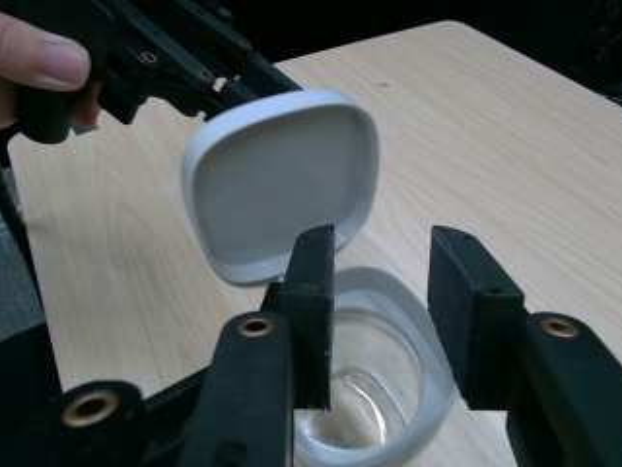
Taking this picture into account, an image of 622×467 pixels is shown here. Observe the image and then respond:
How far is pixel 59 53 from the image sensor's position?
15.4 centimetres

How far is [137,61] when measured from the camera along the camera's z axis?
0.162 meters

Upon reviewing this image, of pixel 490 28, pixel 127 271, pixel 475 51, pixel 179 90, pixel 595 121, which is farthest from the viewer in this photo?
pixel 490 28

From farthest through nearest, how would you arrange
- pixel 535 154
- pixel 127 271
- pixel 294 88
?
pixel 535 154 > pixel 127 271 > pixel 294 88

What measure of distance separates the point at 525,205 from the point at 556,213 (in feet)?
0.087

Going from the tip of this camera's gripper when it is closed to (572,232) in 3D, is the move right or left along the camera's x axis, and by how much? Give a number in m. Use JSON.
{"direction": "right", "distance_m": 0.199}

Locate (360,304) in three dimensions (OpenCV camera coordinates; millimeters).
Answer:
(23, 33, 194)

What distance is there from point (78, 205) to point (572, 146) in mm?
465

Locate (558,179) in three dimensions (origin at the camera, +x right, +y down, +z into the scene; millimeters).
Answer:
(233, -50, 376)

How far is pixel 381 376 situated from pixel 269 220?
0.466 feet

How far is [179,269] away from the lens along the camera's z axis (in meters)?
0.318

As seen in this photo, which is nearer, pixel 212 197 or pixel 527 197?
pixel 212 197

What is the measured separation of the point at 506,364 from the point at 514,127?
16.61 inches

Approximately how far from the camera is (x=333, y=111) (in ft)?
0.481

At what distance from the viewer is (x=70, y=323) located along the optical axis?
0.959 feet

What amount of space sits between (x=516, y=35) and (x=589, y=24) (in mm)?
376

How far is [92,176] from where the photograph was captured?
0.389 meters

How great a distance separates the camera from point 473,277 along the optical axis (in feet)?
0.260

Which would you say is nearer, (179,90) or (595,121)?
(179,90)

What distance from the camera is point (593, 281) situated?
300mm

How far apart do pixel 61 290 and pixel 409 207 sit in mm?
269

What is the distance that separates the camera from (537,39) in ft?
4.680

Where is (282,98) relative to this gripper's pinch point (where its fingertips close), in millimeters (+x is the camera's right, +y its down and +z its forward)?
(-27, -50, 27)

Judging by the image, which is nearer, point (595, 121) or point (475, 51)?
point (595, 121)

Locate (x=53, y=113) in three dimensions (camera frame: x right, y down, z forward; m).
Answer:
(-0.122, -0.057, 0.212)

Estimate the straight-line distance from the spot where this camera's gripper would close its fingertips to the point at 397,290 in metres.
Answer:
0.082

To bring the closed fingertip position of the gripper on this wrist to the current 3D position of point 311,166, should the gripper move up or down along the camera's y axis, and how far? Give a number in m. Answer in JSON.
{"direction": "up", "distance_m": 0.032}
